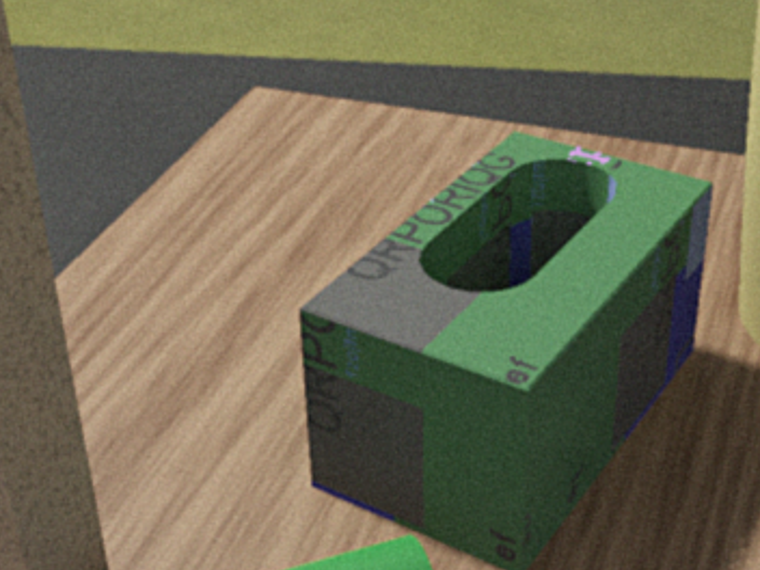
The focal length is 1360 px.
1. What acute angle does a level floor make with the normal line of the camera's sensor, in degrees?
33°
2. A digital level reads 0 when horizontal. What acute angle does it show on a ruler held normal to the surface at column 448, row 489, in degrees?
0°
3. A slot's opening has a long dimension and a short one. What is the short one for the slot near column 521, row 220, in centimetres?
2.3 cm
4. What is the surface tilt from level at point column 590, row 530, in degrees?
0°
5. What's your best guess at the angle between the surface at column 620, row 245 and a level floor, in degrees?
0°
